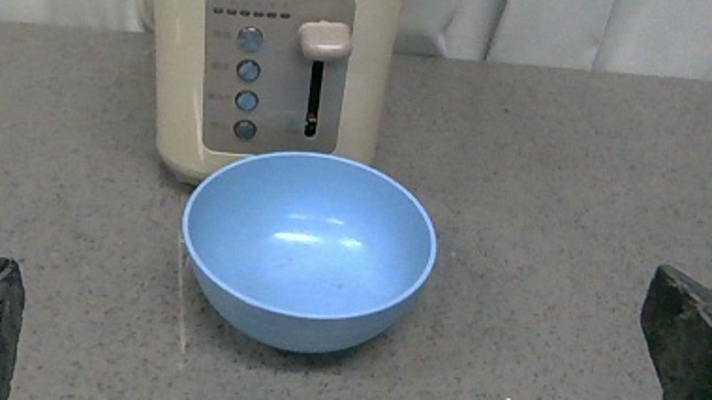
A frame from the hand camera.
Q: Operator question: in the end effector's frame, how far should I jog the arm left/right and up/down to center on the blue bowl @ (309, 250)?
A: 2.2 cm to the right / 21.7 cm down.
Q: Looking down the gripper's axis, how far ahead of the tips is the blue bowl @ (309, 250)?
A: Approx. 28.9 cm.
